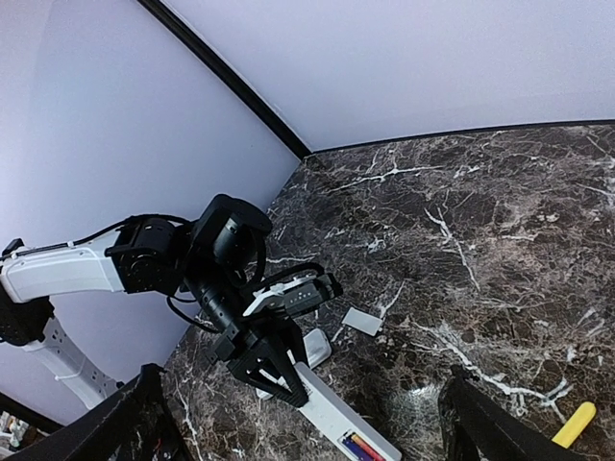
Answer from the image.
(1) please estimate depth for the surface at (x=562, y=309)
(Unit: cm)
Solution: Around 25 cm
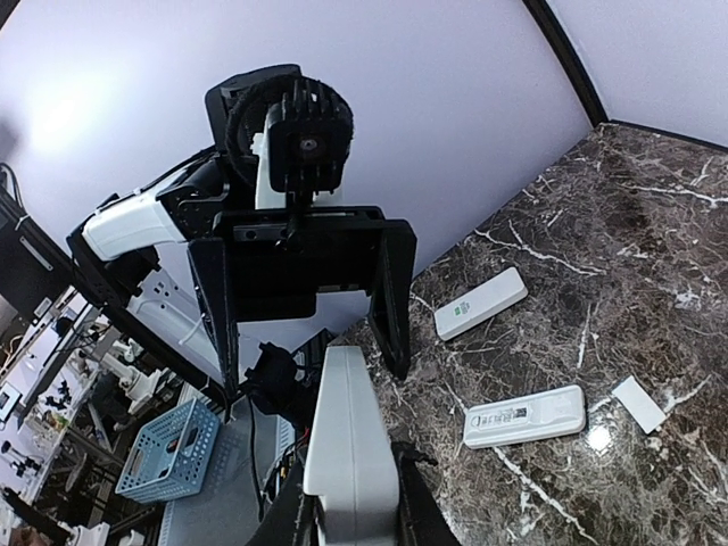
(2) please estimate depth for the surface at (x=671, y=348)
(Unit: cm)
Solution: Around 29 cm
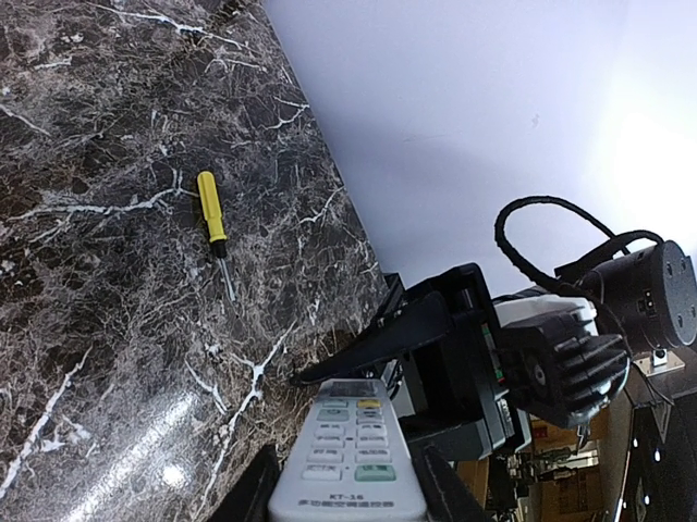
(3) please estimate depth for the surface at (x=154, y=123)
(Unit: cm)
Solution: Around 35 cm
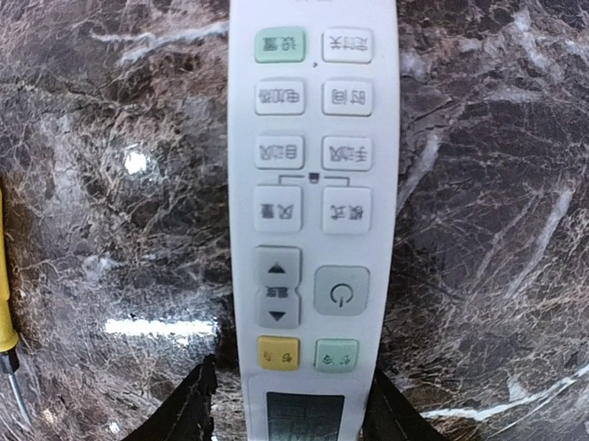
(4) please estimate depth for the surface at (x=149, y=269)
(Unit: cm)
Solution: Around 9 cm
